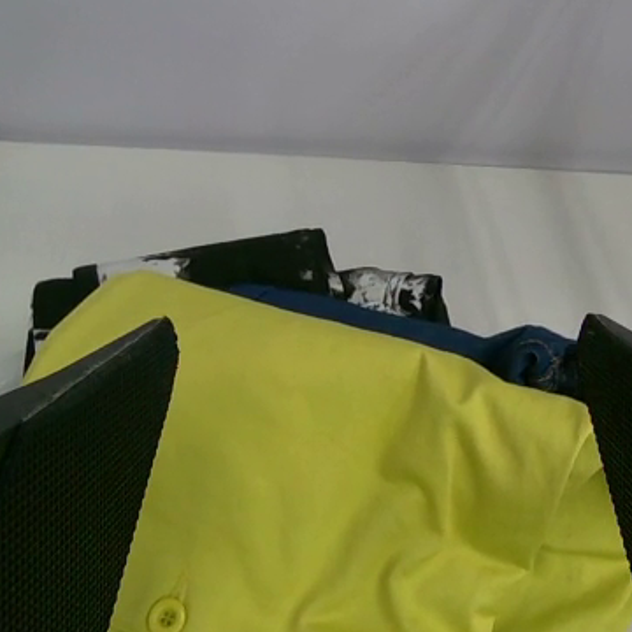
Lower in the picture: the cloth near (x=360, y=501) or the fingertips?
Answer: the cloth near (x=360, y=501)
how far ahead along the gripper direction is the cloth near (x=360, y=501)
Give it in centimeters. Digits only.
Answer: 2.5
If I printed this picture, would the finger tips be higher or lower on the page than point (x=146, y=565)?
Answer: higher
